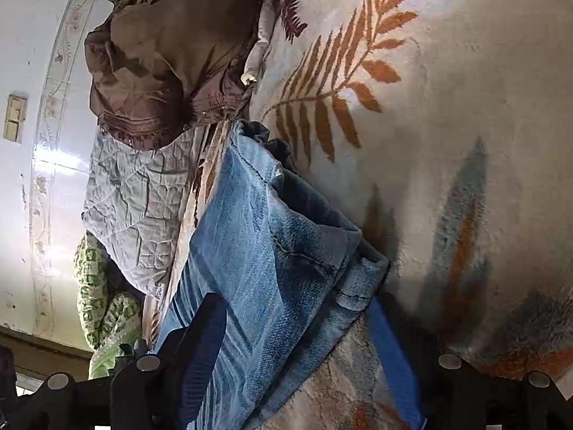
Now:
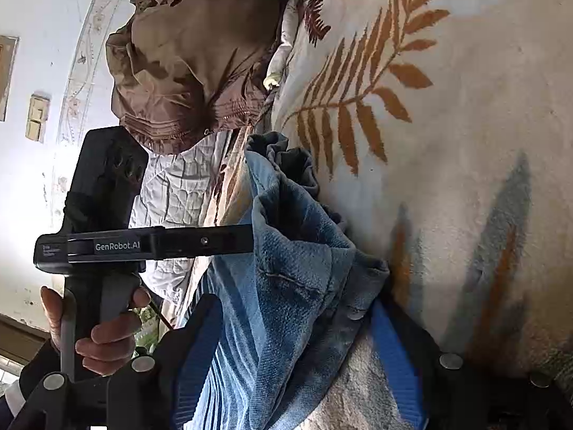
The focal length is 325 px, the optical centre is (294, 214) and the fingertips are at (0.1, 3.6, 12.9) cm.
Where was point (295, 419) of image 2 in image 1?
[285, 392]
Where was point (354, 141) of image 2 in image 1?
[330, 131]
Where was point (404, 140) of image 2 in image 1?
[376, 129]
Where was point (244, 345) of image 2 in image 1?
[231, 326]
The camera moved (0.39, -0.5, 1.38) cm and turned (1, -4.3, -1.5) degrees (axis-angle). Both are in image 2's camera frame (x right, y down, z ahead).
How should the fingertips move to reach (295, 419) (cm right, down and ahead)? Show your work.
In image 1: (285, 392)
Lens distortion: too large to triangulate
Estimated depth ≈ 13.4 cm
Right of the camera ≈ 0.1 cm
Down from the camera ≈ 9.8 cm
Offset = (right, down, depth) − fingertips = (0.1, 9.8, 13.4) − (0.1, 3.6, 12.9) = (0.0, 6.2, 0.5) cm
Between the fingers? no
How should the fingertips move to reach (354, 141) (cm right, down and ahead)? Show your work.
In image 1: (330, 131)
Lens distortion: small
Corrected for the turn = (330, 131) rotated by (-1, 4.3, 1.5) degrees = (357, 137)
Parallax in y = 137 − 141 = -4 px, too small to triangulate
Estimated depth ≈ 15.8 cm
Right of the camera ≈ 3.0 cm
Down from the camera ≈ -3.7 cm
Offset = (right, down, depth) − fingertips = (3.0, -3.7, 15.8) − (0.1, 3.6, 12.9) = (2.9, -7.3, 2.9) cm
Between the fingers? no
